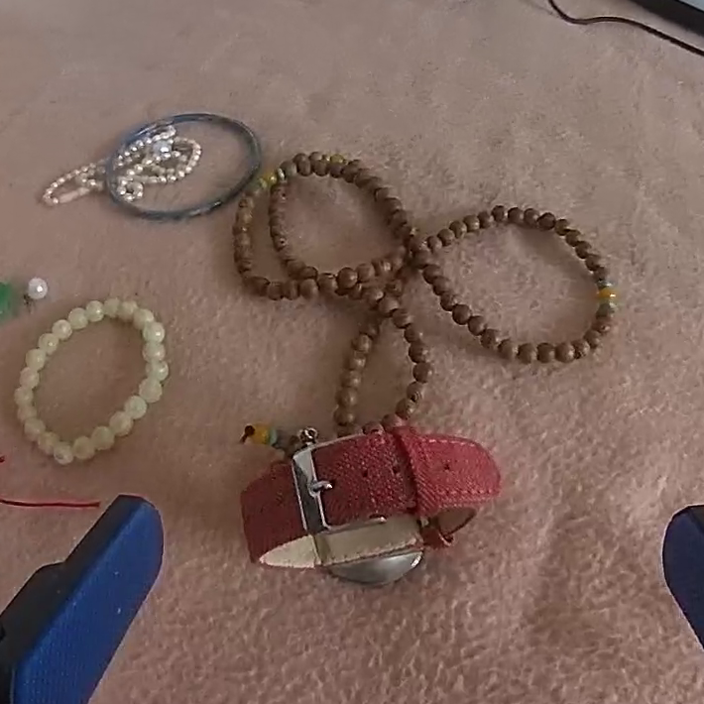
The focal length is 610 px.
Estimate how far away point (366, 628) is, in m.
0.154
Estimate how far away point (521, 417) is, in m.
0.192
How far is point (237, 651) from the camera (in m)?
0.147
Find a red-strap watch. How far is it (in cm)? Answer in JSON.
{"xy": [361, 505], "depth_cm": 12.4}
